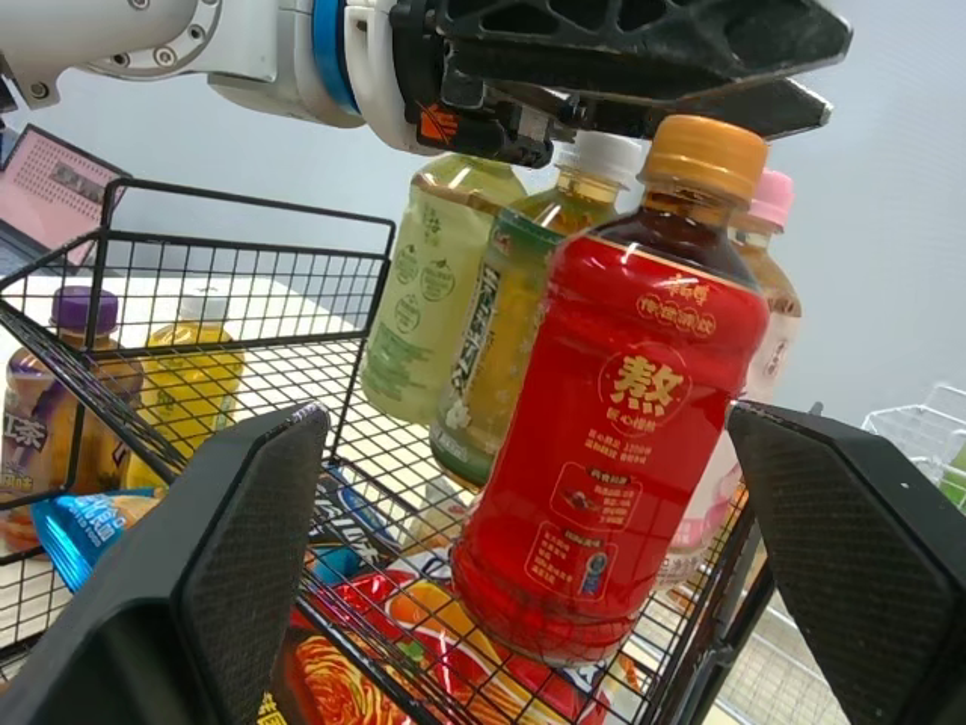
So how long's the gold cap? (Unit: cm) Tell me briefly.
Maybe 2.4 cm.
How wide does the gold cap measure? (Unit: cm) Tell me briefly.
Around 1.4 cm, I'd say.
